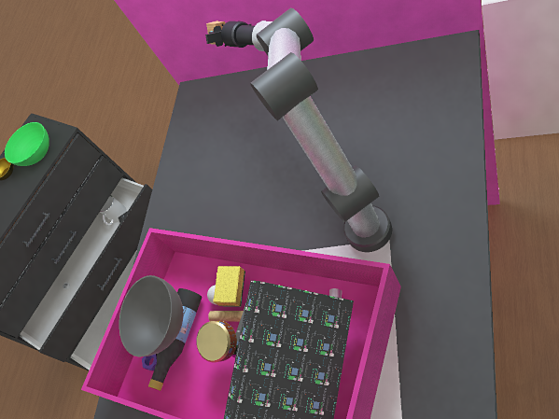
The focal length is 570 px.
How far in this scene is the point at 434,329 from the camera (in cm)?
116.0

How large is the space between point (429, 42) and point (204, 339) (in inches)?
37.44

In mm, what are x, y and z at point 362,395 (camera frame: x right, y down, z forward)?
(152, 340, 1057)

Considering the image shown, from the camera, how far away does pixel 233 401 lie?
1039 millimetres

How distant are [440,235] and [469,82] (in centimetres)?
41.5

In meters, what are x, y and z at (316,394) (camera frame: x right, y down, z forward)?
(0.070, 0.348, 1.083)

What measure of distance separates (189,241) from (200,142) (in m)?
0.393

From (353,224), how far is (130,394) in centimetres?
65.3

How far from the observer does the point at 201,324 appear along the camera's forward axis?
4.437ft

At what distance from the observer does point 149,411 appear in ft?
3.808

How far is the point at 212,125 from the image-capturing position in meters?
1.662

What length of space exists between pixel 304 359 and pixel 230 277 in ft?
0.977

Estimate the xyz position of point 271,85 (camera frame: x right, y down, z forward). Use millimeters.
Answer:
(-14, -206, 955)

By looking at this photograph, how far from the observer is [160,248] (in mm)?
1430

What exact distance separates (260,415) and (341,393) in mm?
196

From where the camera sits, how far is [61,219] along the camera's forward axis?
7.107 ft

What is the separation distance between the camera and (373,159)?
1407 millimetres

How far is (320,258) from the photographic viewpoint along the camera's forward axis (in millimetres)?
1194
